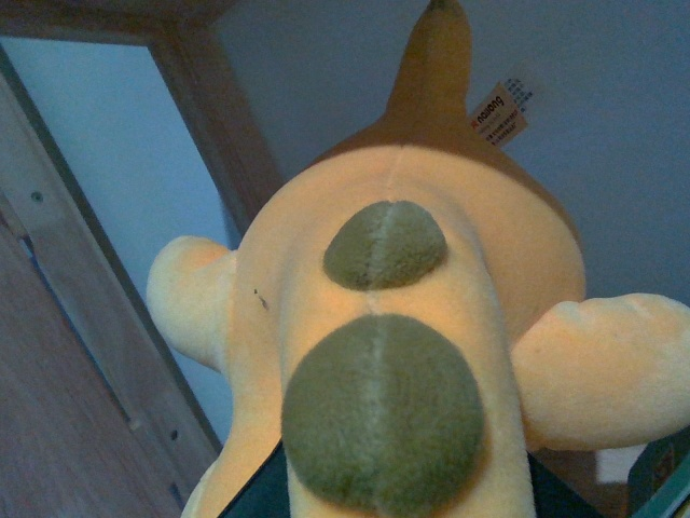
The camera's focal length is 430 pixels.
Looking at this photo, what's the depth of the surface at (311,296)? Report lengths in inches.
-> 3 inches
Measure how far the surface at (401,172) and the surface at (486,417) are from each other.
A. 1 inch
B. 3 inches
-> B.
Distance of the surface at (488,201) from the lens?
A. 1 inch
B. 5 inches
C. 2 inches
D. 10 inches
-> B.
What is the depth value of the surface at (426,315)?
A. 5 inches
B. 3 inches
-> B.
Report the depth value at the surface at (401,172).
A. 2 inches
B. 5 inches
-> B.
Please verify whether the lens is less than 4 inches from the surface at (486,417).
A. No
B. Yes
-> B.
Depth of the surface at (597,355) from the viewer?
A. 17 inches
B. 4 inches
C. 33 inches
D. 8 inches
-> B.
